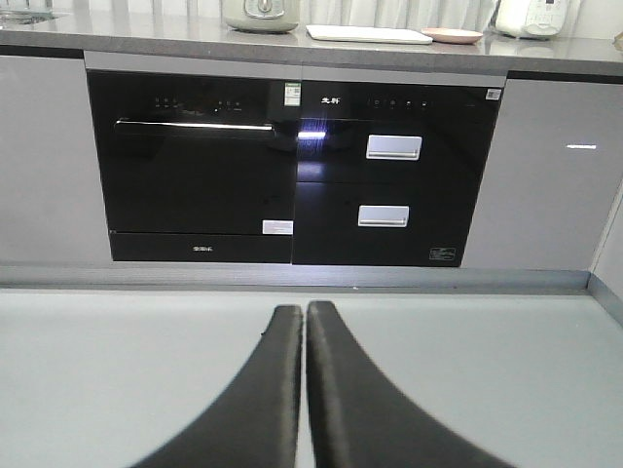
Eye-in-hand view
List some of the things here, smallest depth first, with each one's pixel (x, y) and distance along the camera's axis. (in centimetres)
- black built-in oven: [193, 168], 145.9 cm
- black built-in oven: [388, 174], 151.9 cm

